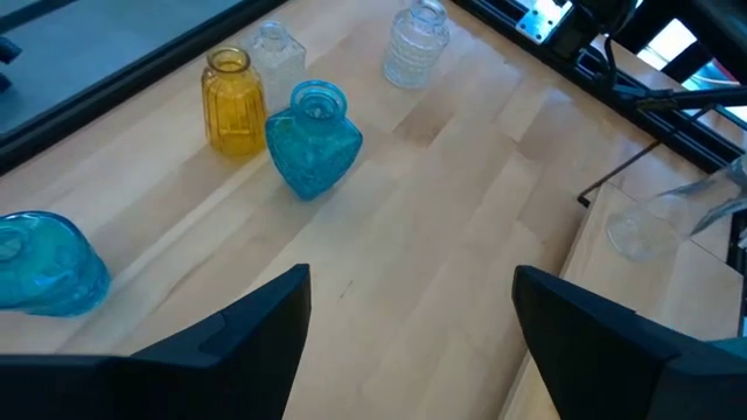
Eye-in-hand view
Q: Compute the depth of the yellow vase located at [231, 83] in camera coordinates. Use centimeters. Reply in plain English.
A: Roughly 33.9cm.
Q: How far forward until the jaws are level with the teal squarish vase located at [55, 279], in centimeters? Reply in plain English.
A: Something like 12.5cm.
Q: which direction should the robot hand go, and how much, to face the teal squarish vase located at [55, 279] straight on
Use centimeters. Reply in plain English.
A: Adjust 22.8cm to the left and 7.3cm down.
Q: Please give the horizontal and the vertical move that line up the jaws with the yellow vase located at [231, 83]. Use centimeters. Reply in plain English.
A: Shift it 14.2cm to the left and 5.0cm up.
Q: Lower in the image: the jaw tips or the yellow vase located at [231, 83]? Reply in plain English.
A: The jaw tips are lower in the image.
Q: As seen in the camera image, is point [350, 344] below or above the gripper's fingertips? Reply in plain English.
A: Point [350, 344] appears below the gripper's fingertips in the camera image.
